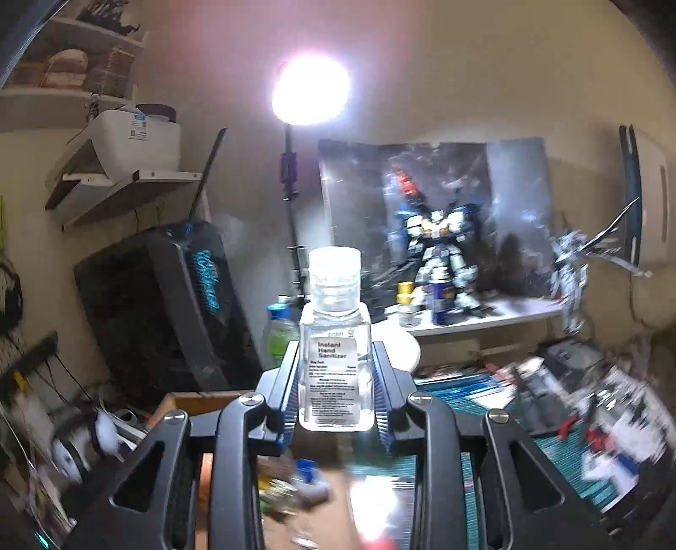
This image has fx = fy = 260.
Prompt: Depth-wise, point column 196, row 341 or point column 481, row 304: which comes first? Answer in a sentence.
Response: I'd say point column 196, row 341.

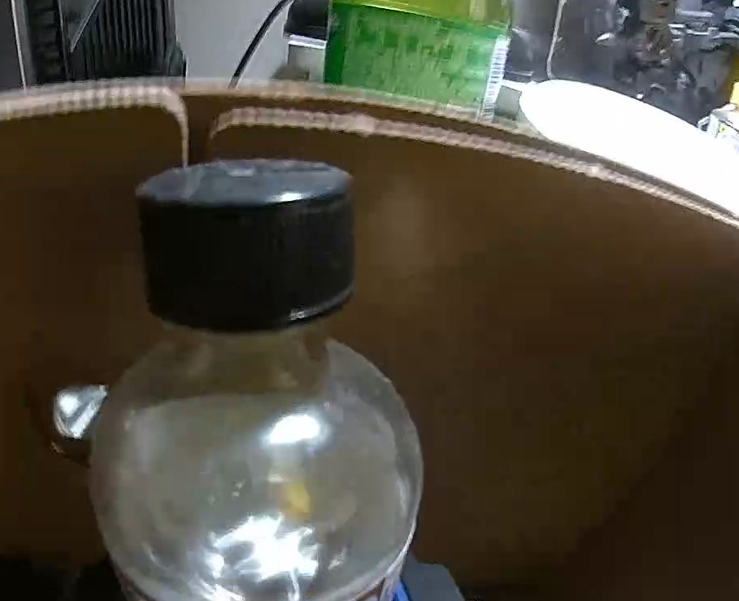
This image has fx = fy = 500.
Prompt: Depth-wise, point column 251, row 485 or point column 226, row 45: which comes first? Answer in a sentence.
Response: I'd say point column 251, row 485.

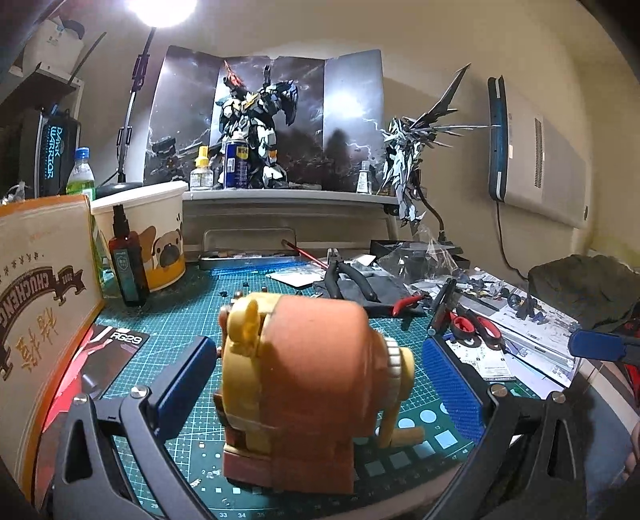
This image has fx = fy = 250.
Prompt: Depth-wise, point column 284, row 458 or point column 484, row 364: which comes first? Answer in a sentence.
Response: I'd say point column 284, row 458.

